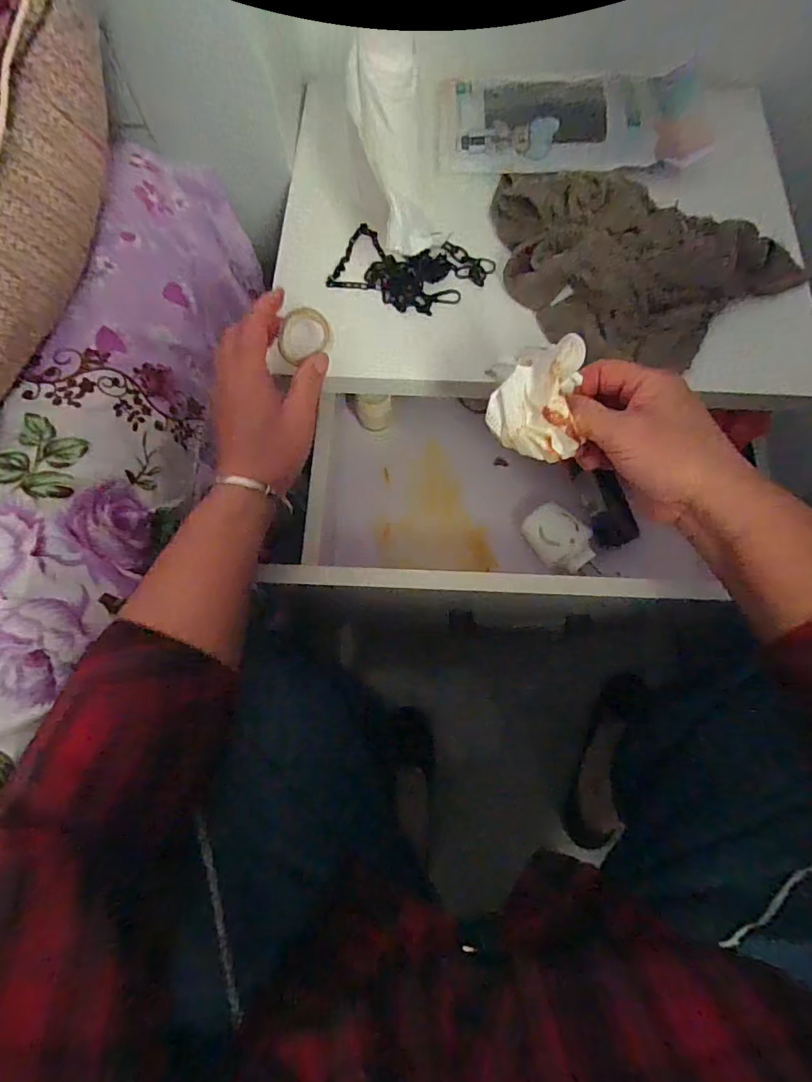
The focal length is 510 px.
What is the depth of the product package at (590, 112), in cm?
48.4
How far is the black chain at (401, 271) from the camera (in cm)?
44.9
